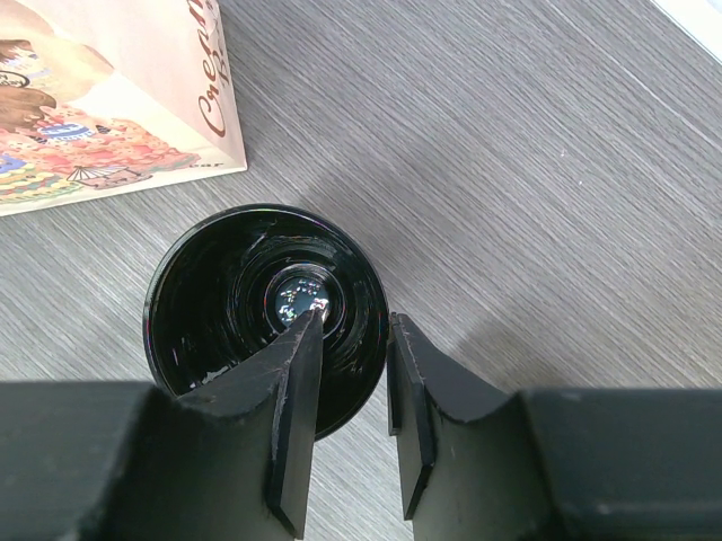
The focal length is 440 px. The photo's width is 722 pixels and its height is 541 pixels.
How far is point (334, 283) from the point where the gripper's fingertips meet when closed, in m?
0.067

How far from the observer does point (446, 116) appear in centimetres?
28.0

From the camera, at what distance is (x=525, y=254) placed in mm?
281

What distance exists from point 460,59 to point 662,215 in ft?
0.532

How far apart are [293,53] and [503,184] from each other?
159 mm

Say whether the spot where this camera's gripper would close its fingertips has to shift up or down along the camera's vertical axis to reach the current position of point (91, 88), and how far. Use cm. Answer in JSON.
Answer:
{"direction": "up", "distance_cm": 8.2}

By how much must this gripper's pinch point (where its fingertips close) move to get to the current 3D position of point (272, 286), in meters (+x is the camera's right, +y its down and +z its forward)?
(-0.041, -0.010, 0.066)

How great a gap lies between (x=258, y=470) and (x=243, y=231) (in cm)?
13.1

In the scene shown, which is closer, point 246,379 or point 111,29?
point 246,379

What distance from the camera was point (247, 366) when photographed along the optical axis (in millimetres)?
94

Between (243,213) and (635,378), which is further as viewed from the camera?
(635,378)

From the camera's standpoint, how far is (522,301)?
28.1 cm

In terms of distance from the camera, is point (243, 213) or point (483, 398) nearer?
point (483, 398)

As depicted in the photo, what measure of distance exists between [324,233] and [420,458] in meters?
0.117

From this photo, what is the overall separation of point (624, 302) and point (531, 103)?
14.0cm

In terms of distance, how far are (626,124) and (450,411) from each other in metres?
0.284

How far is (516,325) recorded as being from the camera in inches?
11.09

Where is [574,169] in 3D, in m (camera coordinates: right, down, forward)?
(0.134, -0.064, 0.278)

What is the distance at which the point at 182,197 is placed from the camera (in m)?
0.288

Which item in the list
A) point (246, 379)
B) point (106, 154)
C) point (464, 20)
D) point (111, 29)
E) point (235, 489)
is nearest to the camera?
point (235, 489)

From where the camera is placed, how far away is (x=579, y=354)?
0.281 metres

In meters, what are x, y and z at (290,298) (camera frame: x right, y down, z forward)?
(-0.036, 0.014, 0.219)

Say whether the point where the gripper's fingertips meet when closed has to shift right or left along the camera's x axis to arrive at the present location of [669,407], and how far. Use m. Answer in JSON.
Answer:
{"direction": "right", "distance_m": 0.027}

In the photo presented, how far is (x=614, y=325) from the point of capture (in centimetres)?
28.0

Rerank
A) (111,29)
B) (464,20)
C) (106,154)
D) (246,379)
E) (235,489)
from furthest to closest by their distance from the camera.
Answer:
1. (464,20)
2. (106,154)
3. (111,29)
4. (246,379)
5. (235,489)

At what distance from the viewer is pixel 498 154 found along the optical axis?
0.280 m

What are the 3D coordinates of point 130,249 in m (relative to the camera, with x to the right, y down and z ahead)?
(-0.153, -0.013, 0.290)
